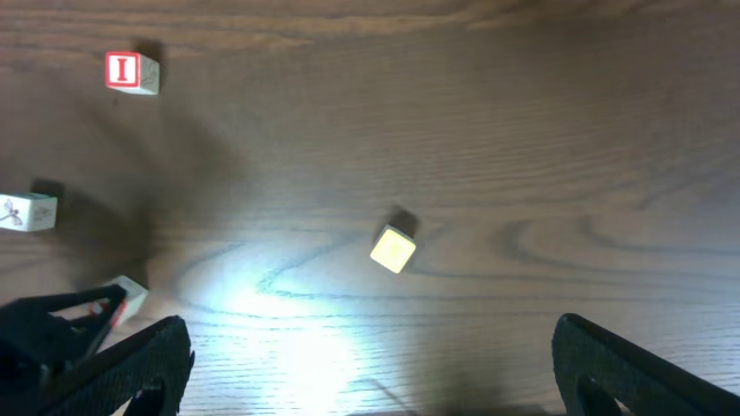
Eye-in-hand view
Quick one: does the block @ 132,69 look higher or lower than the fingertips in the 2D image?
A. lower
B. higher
B
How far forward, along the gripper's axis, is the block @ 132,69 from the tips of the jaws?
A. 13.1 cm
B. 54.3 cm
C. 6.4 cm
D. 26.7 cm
D
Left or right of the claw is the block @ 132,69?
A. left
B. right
A
